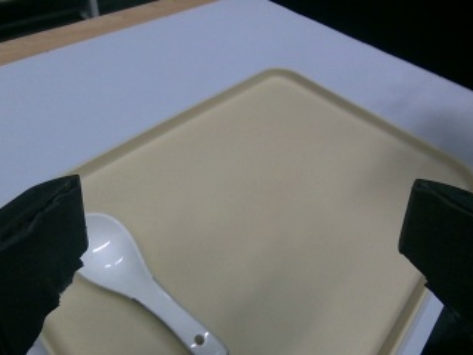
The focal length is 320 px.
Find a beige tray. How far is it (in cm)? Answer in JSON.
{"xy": [254, 193], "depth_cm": 29.0}
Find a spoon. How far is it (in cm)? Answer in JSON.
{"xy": [116, 269], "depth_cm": 22.3}
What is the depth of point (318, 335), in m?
0.214
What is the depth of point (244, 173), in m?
0.304
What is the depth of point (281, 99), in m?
0.388
